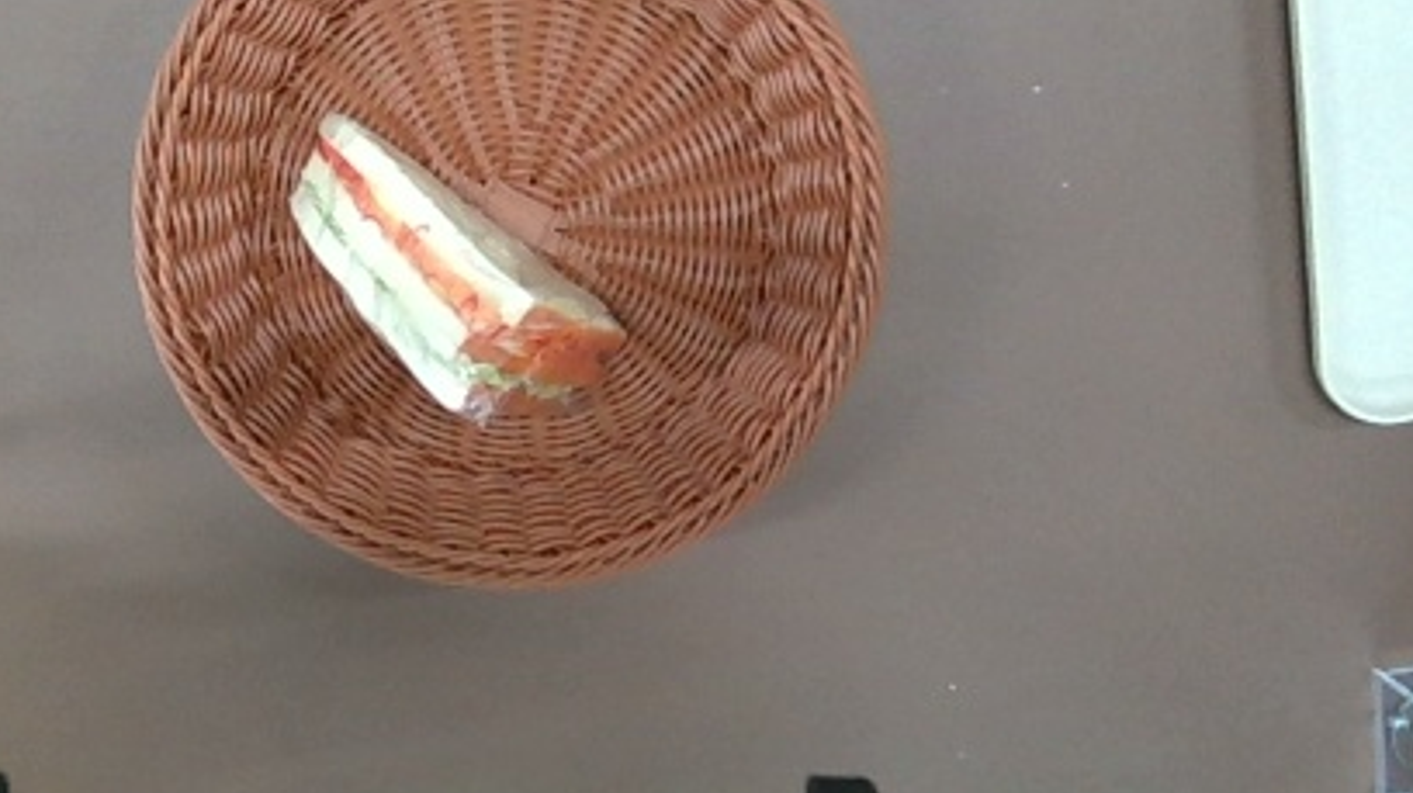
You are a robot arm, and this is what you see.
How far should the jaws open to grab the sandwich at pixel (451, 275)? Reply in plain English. Close to 5.9 cm.
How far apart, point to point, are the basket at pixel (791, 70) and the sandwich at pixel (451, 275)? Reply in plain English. 16.1 cm
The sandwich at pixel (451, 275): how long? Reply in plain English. That's around 14.1 cm.
